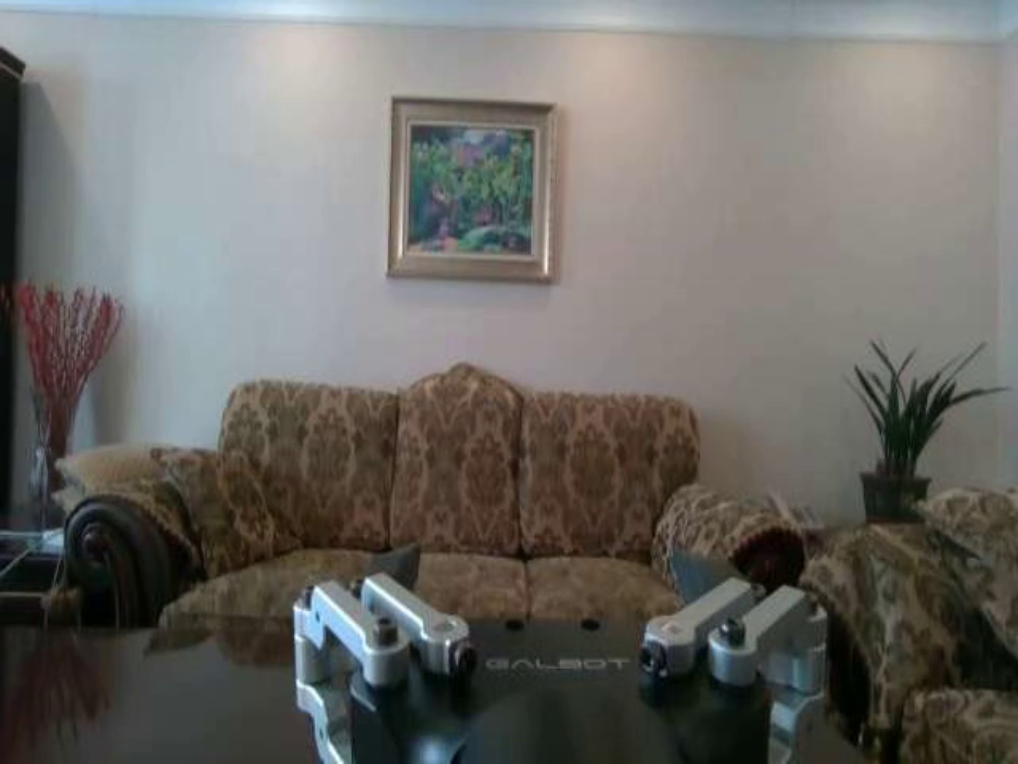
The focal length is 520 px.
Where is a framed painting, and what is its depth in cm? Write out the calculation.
Pixel: (471, 183)
Edge pixels: (390, 187), (554, 191)
Apparent span = √((554 - 390)² + (191 - 187)²) = 164 px
Physical span ≈ 78.6 cm
Depth = focal length · physical span / apparent span = 520 · 78.6 / 164 = 249.2 cm
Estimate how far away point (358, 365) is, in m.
2.47
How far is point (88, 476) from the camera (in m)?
1.95
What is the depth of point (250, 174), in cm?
249.4
